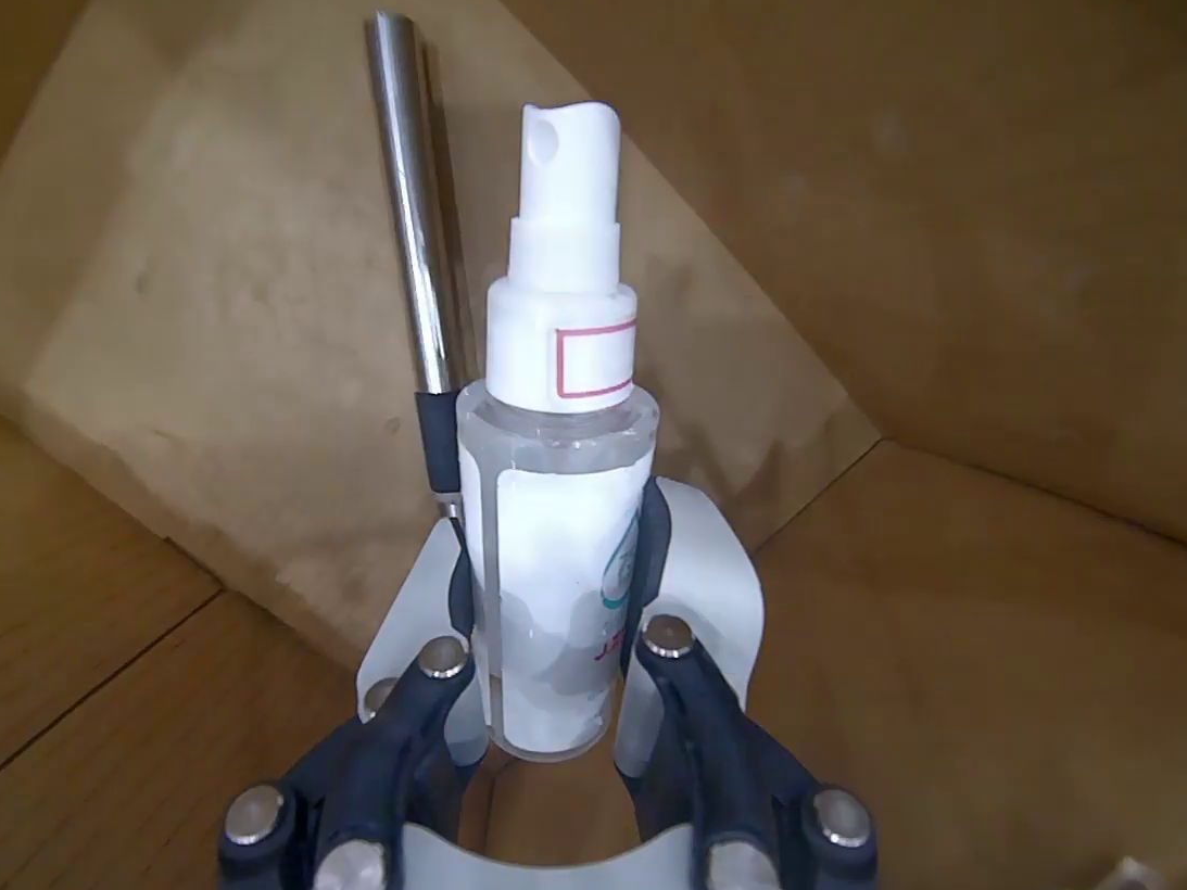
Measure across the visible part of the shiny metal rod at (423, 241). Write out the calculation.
True size ≈ 10.5 cm
Opposite edges: (388, 12), (447, 392)
Size in the image = √((447 - 388)² + (392 - 12)²) = 385 px
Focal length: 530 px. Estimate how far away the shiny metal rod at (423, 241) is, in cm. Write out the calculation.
Distance = focal length · true size / size in the image = 530 · 10.5 / 385 = 14.5 cm
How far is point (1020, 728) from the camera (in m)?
0.096
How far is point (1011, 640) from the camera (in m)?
0.108
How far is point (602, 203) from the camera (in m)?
0.084
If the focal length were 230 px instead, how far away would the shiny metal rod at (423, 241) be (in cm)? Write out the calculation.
Distance = focal length · true size / size in the image = 230 · 10.5 / 385 = 6.3 cm
